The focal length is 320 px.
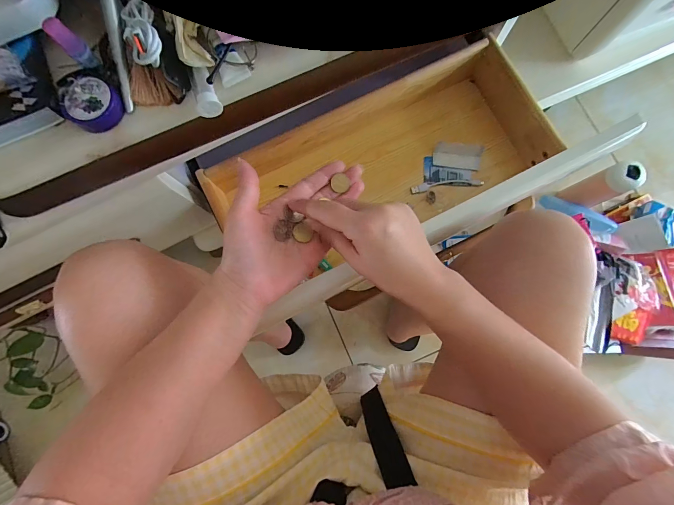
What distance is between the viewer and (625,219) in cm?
67.8

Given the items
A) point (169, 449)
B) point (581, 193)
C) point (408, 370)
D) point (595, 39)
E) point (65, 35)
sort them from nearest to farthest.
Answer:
point (169, 449)
point (65, 35)
point (408, 370)
point (595, 39)
point (581, 193)

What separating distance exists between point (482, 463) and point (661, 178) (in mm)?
785

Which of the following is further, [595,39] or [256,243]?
[595,39]

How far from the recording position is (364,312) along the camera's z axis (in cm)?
75.0

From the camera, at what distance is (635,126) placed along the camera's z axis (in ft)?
1.270

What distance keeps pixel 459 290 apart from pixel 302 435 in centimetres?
25.5

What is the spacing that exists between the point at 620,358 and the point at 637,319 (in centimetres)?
14.6

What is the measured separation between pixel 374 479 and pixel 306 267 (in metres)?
0.234

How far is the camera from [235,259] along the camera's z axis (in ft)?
0.889

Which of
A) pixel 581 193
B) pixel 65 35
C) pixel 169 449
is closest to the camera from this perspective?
pixel 169 449

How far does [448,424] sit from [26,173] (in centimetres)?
52.2

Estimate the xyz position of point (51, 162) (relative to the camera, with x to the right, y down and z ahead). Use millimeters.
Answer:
(-293, -92, 325)

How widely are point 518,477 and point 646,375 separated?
23.30 inches

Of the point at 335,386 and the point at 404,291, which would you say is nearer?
the point at 404,291

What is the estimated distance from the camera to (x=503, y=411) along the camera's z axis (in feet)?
0.983

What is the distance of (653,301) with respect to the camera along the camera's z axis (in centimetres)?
57.0

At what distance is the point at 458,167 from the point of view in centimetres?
55.9

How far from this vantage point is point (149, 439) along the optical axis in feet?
0.758

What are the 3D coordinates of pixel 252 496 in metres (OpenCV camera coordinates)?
(-0.083, 0.240, 0.313)

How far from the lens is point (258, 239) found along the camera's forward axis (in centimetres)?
28.3

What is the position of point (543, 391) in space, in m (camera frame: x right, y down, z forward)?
(0.178, 0.121, 0.274)
